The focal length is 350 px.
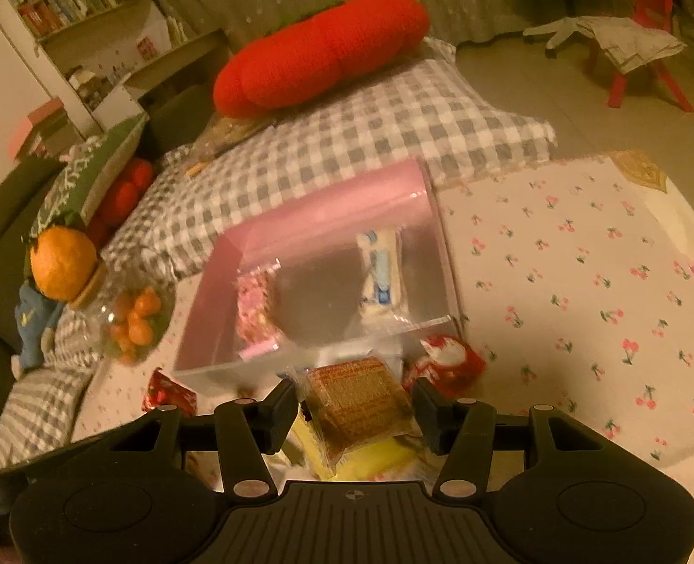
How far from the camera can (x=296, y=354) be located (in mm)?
238

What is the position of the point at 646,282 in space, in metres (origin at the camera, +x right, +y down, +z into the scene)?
(0.217, -0.003, 0.187)

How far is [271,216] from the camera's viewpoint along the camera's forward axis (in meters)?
0.391

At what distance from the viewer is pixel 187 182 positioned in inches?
21.37

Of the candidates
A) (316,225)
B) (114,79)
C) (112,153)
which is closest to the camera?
(316,225)

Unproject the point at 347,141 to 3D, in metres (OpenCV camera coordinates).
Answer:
(-0.001, -0.157, 0.371)

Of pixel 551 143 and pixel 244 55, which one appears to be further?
pixel 244 55

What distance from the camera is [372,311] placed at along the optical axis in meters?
0.261

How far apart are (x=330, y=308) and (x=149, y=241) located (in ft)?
1.114

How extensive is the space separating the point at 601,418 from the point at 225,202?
44.7 cm

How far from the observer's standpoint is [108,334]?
389 mm

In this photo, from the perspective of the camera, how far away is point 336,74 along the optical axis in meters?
0.410

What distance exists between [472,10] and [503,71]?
1.747 feet

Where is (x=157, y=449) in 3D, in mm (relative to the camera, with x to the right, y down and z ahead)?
(-42, 36, 62)

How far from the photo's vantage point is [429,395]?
10.7 centimetres

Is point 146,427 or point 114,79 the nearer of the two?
point 146,427

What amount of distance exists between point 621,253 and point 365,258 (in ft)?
0.705

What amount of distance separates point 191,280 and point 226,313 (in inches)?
5.18

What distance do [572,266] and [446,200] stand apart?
0.146m

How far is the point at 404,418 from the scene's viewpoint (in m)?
0.126

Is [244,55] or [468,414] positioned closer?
[468,414]

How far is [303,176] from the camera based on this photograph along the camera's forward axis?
1.267 ft

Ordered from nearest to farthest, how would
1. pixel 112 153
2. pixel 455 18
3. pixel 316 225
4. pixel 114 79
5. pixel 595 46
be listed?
pixel 316 225 < pixel 112 153 < pixel 595 46 < pixel 114 79 < pixel 455 18
